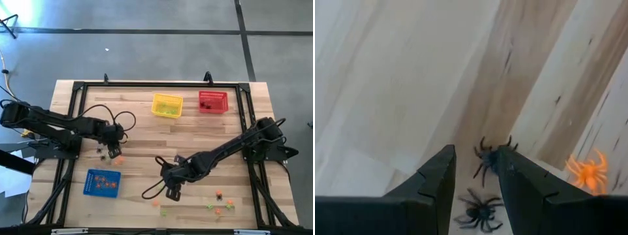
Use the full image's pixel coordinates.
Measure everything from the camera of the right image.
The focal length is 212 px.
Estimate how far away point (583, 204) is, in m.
0.04
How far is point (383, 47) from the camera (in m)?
0.13
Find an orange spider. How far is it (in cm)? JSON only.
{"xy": [588, 171], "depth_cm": 14.0}
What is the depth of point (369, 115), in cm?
13.3
